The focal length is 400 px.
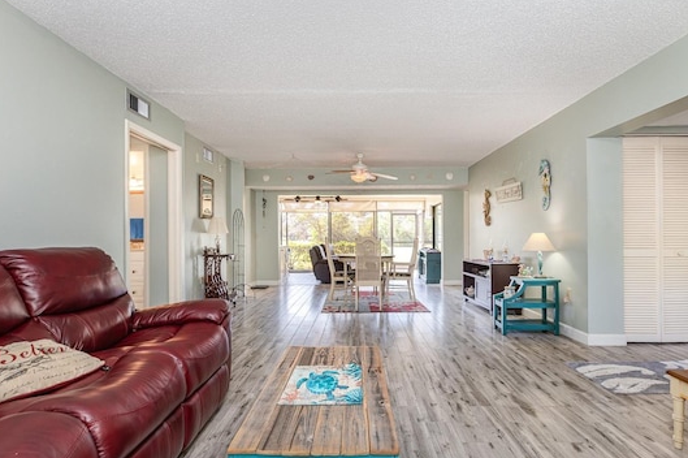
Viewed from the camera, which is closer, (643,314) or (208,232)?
(643,314)

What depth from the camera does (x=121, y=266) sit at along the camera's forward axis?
362 centimetres

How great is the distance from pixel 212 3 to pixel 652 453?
3460mm

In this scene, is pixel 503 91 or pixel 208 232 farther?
pixel 208 232

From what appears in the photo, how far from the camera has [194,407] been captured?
210 centimetres

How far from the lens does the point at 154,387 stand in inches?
66.9

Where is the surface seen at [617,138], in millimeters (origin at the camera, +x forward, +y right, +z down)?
(3968, 2721, -896)

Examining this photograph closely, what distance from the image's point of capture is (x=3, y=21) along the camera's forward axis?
248 centimetres

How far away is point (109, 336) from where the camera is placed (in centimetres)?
245

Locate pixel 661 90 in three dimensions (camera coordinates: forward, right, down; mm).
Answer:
(3014, 2402, -1045)

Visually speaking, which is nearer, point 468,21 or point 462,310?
point 468,21

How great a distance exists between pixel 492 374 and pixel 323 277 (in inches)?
275

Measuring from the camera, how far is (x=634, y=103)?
3.31m

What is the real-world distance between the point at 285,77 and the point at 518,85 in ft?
6.93

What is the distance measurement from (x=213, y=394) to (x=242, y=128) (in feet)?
12.1

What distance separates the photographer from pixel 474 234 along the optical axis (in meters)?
7.72

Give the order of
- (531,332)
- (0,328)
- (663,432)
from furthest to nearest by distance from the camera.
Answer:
1. (531,332)
2. (663,432)
3. (0,328)

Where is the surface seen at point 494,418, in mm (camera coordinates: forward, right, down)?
(2409, 921, 1154)

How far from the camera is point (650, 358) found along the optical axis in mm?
3542

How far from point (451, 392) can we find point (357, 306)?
129 inches

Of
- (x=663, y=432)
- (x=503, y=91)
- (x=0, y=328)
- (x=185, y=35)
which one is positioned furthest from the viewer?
(x=503, y=91)

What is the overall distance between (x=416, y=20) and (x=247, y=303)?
5.36 metres

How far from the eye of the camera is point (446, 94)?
394 cm
